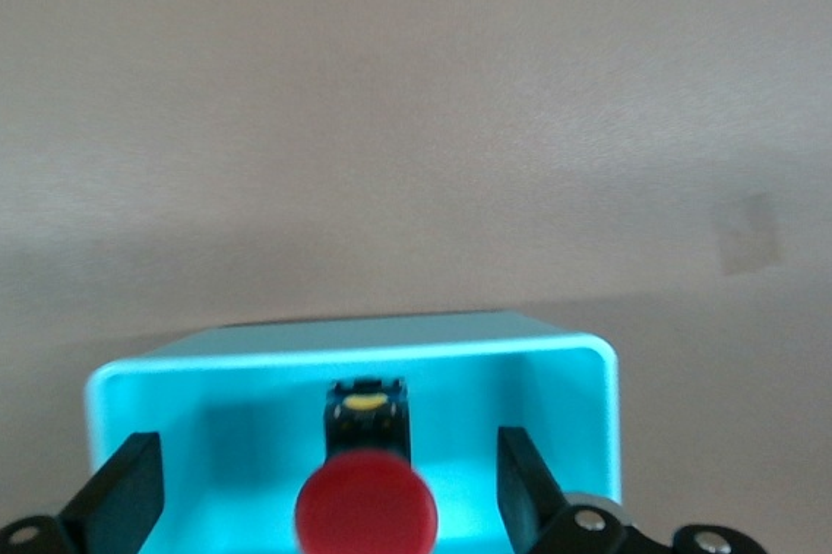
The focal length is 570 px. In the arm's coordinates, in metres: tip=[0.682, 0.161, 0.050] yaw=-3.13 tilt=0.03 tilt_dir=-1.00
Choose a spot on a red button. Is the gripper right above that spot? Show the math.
Red button: at (367, 518)
Spot straight below the gripper: (333, 442)
Error right in the picture: about 0.010 m
Error up in the picture: about -0.009 m
Picture right, in the arm's axes = (cos(yaw), sin(yaw)) = (cos(-3.13), sin(-3.13)) = (-1.000, -0.012)
Picture up, in the arm's axes = (-sin(yaw), cos(yaw)) = (0.012, -1.000)
Move = error right * picture right + error up * picture up = 0.010 * (-1.000, -0.012) + (-0.009) * (0.012, -1.000) = (-0.010, 0.009) m
New position = tip + move = (0.682, 0.161) + (-0.010, 0.009) = (0.672, 0.170) m
Distance to move = sqrt((-0.010)^2 + 0.009^2) = 0.013 m
Lined up (within 0.02 m)? 0.013 < 0.02, so yes
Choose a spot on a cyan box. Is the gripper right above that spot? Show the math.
Cyan box: at (569, 383)
Spot straight below the gripper: (333, 442)
Error right in the picture: about 0.072 m
Error up in the picture: about 0.012 m
Picture right, in the arm's axes = (cos(yaw), sin(yaw)) = (cos(-3.13), sin(-3.13)) = (-1.000, -0.012)
Picture up, in the arm's axes = (-sin(yaw), cos(yaw)) = (0.012, -1.000)
Move = error right * picture right + error up * picture up = 0.072 * (-1.000, -0.012) + 0.012 * (0.012, -1.000) = (-0.072, -0.013) m
New position = tip + move = (0.682, 0.161) + (-0.072, -0.013) = (0.610, 0.148) m
Distance to move = sqrt((-0.072)^2 + (-0.013)^2) = 0.073 m
Lined up (within 0.02 m)? 0.073 >= 0.02, so no
